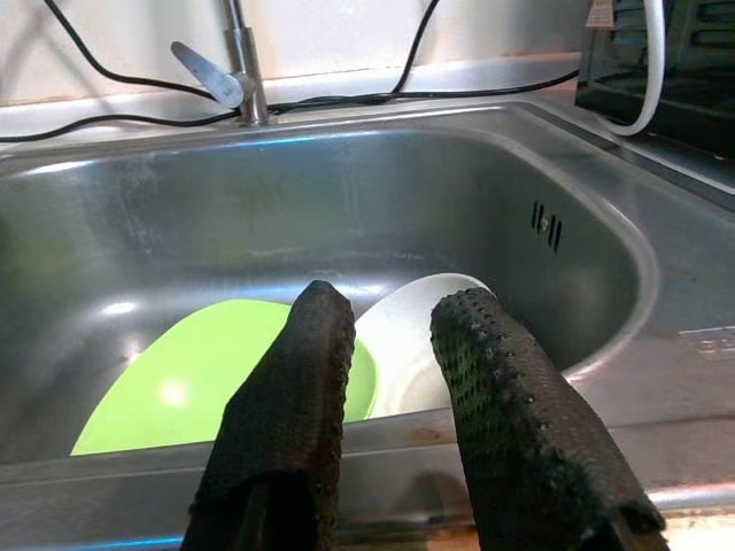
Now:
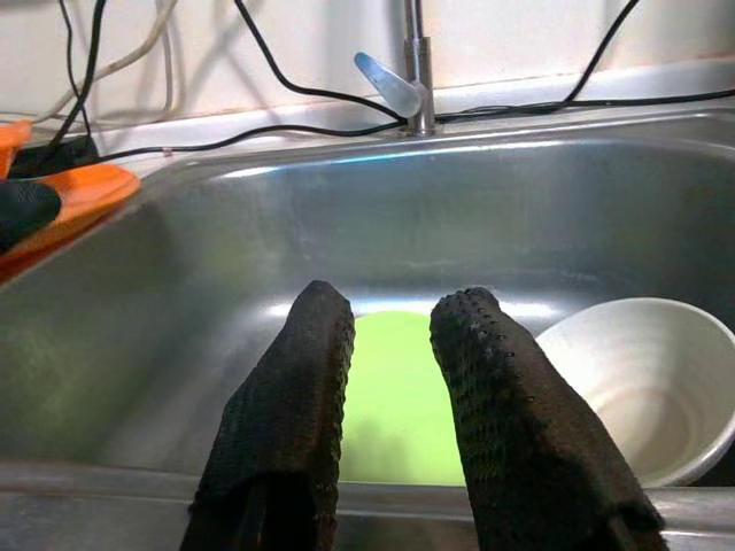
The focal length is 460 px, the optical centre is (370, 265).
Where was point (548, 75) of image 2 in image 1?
[378, 67]
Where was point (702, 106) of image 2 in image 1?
[502, 99]
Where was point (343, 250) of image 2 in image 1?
[184, 243]
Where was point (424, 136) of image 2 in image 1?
[257, 126]
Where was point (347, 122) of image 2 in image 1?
[183, 112]
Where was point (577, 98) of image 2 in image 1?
[403, 89]
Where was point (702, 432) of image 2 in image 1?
hidden
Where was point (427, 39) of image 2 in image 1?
[249, 30]
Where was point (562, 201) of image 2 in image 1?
[386, 187]
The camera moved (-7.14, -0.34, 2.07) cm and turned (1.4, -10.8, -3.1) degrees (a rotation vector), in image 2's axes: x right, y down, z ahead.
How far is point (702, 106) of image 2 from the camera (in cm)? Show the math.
In image 1: (502, 99)
Lens distortion: small
Without the rotation = (502, 99) rotated by (-1.4, 10.8, 3.1) degrees = (610, 109)
Disparity in x = 610 - 702 = -92 px
Pixels from centre = 610 - 370 = 240 px
Depth = (focal length * move right - pixels from centre * move ahead) / disparity = (460 * (-7.14) - 240 * 2.07) / (-92) = (-3284.4 - 496.8) / (-92) = -3781.2 / (-92) = 41.1 cm
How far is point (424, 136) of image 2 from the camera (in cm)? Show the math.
In image 1: (257, 126)
Lens distortion: small
Without the rotation = (257, 126) rotated by (-1.4, 10.8, 3.1) degrees = (353, 138)
Disparity in x = 353 - 424 = -71 px
Pixels from centre = 353 - 370 = -17 px
Depth = (focal length * move right - pixels from centre * move ahead) / disparity = (460 * (-7.14) - (-17) * 2.07) / (-71) = (-3284.4 - (-35.19)) / (-71) = -3249.21 / (-71) = 45.8 cm
